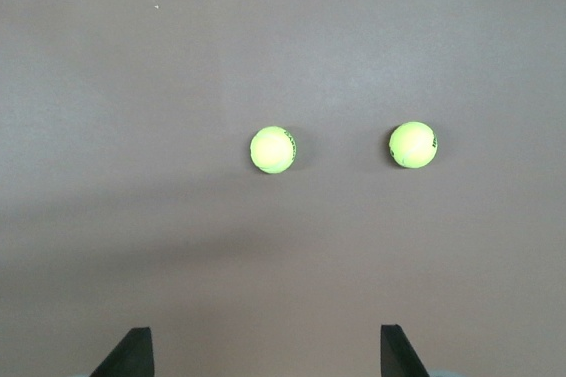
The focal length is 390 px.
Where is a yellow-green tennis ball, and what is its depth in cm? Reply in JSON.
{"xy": [413, 140], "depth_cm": 54.5}
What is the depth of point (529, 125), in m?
0.590
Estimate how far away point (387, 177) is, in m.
0.609
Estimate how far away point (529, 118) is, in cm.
58.8
